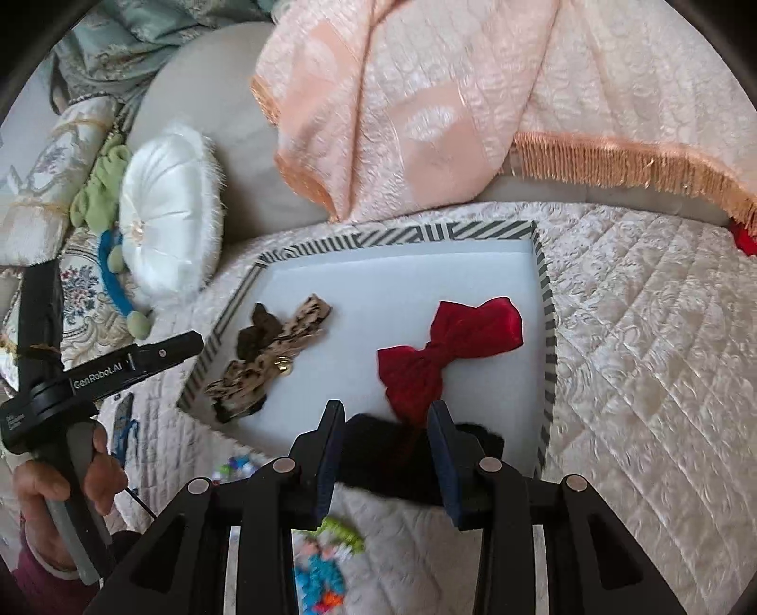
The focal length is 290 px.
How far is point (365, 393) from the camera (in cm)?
22.2
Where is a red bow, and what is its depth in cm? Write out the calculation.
Location: (463, 331)
Edge pixels: (388, 399), (508, 299)
Apparent span = sqrt((508 - 388)**2 + (399 - 299)**2) = 156 px
Actual span ~ 10.8 cm
Distance from the camera = focal length * actual span / apparent span = 290 * 10.8 / 156 = 20.1 cm
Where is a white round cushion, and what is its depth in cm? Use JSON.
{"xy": [171, 212], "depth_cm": 36.7}
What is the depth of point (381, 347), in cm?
24.0
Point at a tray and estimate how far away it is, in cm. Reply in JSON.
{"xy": [384, 283], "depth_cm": 28.2}
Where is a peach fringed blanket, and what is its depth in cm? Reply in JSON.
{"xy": [398, 107], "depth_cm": 25.5}
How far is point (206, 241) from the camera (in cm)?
40.6
